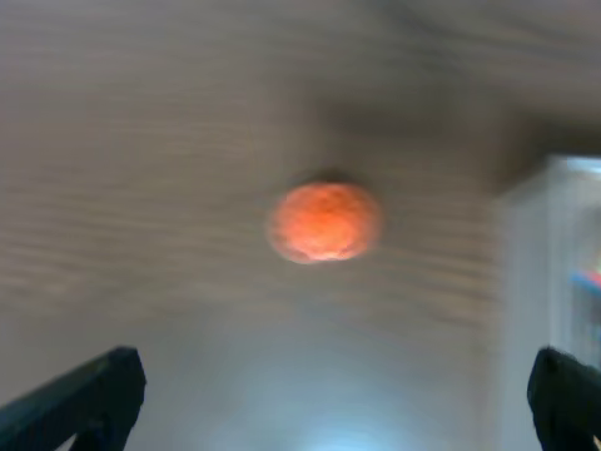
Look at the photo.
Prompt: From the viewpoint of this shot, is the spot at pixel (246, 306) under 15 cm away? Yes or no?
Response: no

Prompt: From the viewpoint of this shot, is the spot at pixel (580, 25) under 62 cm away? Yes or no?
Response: yes

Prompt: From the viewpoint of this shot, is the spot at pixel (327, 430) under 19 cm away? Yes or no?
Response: no

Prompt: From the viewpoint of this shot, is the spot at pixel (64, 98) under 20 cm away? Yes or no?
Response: no

